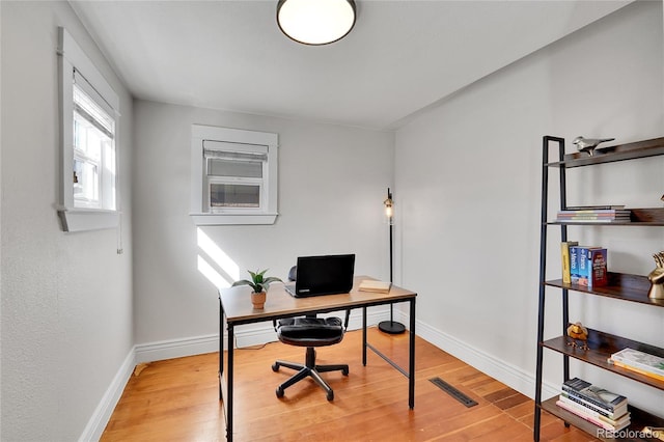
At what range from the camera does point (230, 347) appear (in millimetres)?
1625

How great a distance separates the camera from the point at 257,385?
2.34 meters

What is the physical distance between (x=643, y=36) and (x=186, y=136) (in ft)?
11.1

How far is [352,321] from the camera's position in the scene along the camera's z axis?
3514 millimetres

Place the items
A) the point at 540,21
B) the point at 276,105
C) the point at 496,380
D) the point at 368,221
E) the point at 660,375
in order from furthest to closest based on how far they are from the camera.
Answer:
the point at 368,221
the point at 276,105
the point at 496,380
the point at 540,21
the point at 660,375

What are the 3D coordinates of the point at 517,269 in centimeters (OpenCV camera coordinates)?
(145, 38, 228)

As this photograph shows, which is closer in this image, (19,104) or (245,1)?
(19,104)

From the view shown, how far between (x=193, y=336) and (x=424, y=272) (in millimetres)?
2518

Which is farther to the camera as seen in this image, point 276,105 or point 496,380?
point 276,105

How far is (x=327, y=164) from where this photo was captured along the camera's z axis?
346 cm

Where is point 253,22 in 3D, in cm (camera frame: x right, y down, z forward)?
(-44, -112, 165)

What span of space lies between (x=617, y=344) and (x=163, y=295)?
136 inches

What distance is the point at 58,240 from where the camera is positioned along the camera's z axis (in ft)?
4.44

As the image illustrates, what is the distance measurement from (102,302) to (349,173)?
2.64m

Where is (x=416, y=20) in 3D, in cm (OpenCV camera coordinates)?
(47, -113, 163)

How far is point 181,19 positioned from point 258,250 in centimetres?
209

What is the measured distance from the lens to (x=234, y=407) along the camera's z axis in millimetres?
2082

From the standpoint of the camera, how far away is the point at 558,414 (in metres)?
1.66

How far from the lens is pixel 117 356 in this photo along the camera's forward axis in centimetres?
219

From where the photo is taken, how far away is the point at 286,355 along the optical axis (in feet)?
9.34

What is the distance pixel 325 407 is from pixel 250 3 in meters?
2.53

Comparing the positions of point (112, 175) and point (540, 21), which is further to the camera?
point (112, 175)

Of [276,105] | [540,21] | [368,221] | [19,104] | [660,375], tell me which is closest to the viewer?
[19,104]
